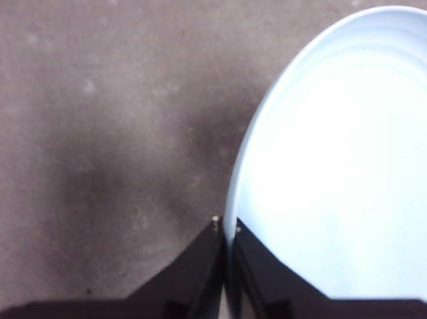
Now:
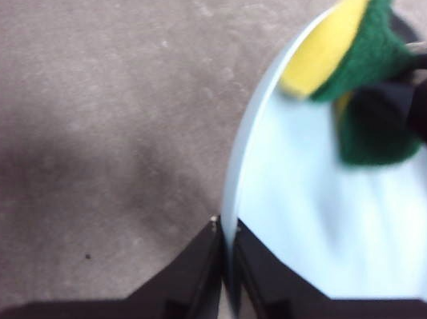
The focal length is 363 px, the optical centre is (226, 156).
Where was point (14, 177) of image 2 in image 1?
[201, 161]
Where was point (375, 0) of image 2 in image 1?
out of view
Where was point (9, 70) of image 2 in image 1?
[197, 84]
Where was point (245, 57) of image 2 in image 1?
hidden
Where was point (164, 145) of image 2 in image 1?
hidden
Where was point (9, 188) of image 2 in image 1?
[197, 168]
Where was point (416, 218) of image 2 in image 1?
out of view
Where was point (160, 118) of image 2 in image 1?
hidden
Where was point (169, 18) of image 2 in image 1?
hidden
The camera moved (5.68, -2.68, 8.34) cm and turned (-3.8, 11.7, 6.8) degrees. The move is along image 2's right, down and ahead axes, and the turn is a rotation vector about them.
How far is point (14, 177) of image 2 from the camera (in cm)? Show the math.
In image 1: (201, 161)
Lens distortion: small
Without the rotation = (201, 161) rotated by (3.8, -11.7, -6.8) degrees = (124, 144)
Shift in x = 124 - 14 = 110 px
Pixels from centre = 124 - 226 = -102 px
Depth = (focal length · move right - pixels from centre · move ahead) / shift = (363 · 5.68 - (-102) · 8.34) / 110 = (2061.84 - (-850.68)) / 110 = 2912.52 / 110 = 26.5 cm
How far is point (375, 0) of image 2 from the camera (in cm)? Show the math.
In image 1: out of view, so can't triangulate
Estimated depth ≈ 16.1 cm
